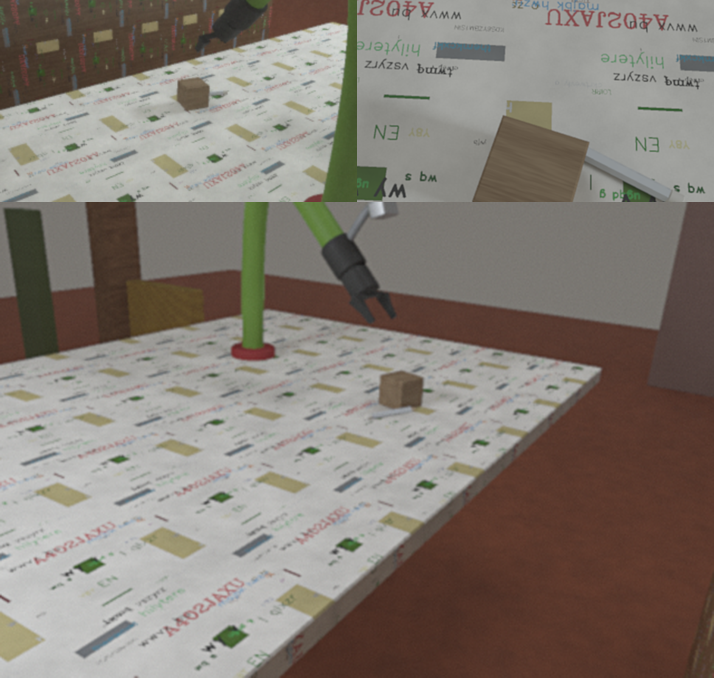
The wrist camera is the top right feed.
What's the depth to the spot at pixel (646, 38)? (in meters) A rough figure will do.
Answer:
0.33 meters
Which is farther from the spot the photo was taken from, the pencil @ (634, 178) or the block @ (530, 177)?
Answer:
The pencil
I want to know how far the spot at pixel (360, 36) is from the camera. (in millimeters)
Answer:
322 millimeters
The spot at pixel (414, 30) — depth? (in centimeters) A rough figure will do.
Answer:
33 centimeters
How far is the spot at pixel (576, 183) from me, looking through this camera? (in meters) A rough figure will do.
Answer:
0.24 meters
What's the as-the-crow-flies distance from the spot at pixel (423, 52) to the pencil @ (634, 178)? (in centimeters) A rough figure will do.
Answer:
17 centimeters
